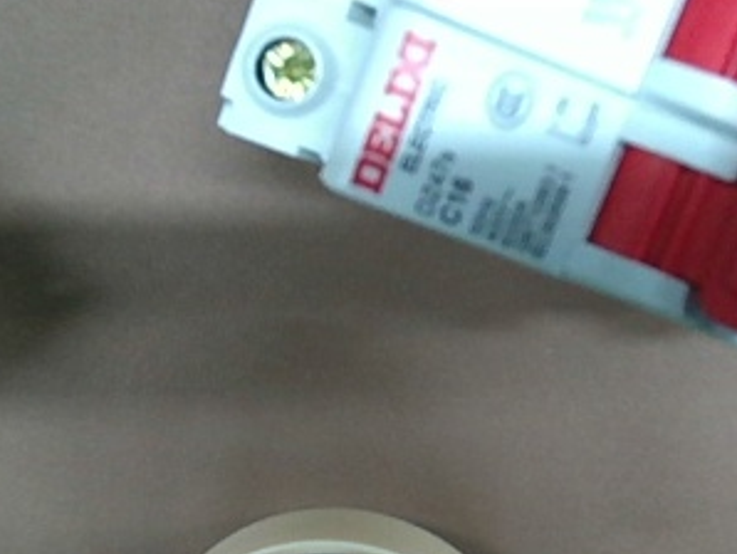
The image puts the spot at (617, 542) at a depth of 155 millimetres.
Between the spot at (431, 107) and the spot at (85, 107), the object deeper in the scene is the spot at (85, 107).
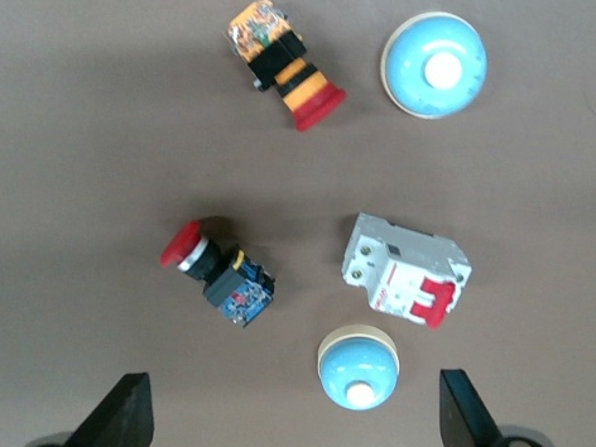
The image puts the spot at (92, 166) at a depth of 345 millimetres.
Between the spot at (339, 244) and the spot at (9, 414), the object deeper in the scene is the spot at (9, 414).
